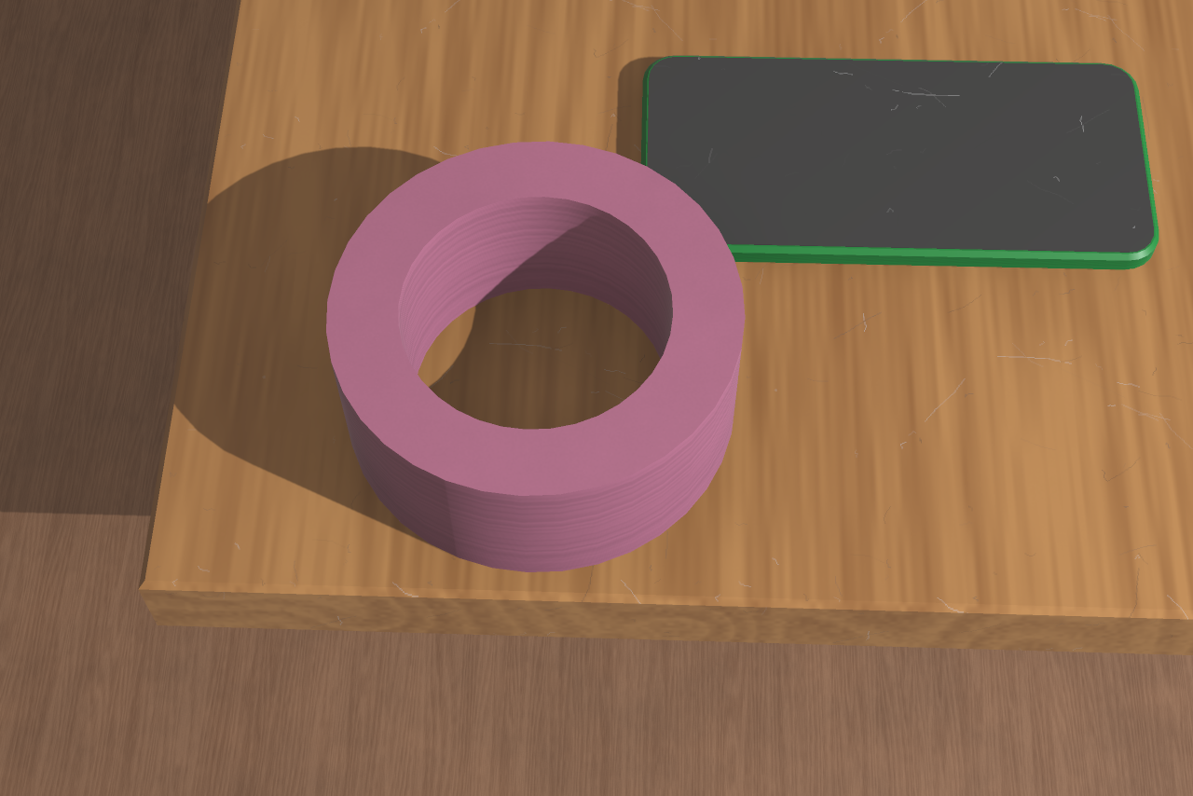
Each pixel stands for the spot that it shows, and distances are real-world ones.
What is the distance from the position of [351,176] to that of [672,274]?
131 millimetres

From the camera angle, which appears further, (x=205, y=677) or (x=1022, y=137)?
(x=205, y=677)

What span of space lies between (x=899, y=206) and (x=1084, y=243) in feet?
0.19

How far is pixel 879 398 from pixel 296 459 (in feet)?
0.57

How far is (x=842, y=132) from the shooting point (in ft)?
1.98

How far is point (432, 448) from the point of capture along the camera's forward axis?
501 mm

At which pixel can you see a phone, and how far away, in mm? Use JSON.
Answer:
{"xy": [907, 159], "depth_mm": 597}

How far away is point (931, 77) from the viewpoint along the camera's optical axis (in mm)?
613

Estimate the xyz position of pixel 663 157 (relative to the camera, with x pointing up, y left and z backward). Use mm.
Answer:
(76, -21, -598)

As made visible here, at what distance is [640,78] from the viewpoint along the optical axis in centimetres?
62.4

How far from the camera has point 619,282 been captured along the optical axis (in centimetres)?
56.6

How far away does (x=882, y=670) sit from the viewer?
4.178ft

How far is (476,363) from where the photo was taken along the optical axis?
570 mm

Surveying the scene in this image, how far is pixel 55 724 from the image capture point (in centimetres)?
125.8

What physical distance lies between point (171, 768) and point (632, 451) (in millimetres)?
829

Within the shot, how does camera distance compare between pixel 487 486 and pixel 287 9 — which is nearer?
pixel 487 486

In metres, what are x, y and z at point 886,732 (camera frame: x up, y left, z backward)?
(-0.221, -0.192, -1.252)

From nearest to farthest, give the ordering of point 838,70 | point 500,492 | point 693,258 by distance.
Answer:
1. point 500,492
2. point 693,258
3. point 838,70
